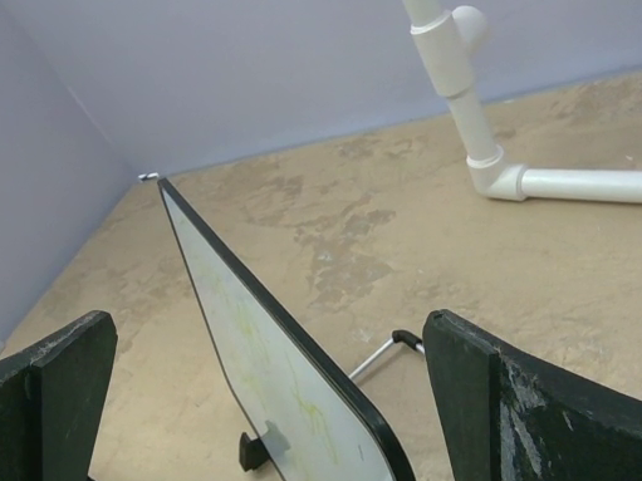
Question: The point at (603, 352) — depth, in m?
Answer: 0.381 metres

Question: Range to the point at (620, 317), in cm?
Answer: 39.5 centimetres

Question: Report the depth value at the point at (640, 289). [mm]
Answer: 406 millimetres

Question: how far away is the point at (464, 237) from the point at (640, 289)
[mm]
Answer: 155 millimetres

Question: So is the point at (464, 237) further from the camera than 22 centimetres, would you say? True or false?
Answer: True

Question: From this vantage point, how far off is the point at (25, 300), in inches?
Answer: 33.7 inches

